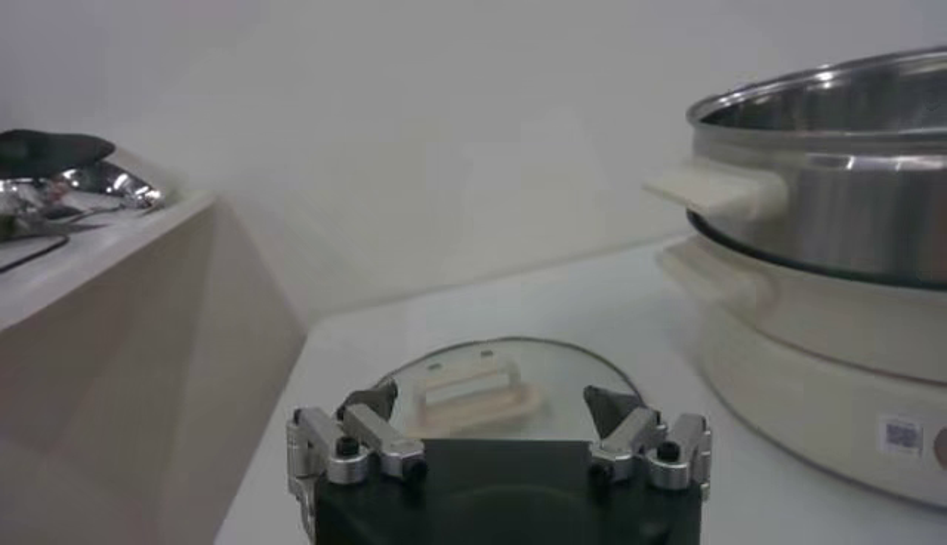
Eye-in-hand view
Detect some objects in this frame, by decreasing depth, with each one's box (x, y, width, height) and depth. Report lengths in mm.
- black plastic utensil: [0, 129, 115, 50]; 512 mm
- glass pot lid: [380, 338, 258, 102]; 399 mm
- white electric cooker: [658, 235, 289, 271]; 270 mm
- stainless steel steamer pot: [650, 47, 297, 242]; 229 mm

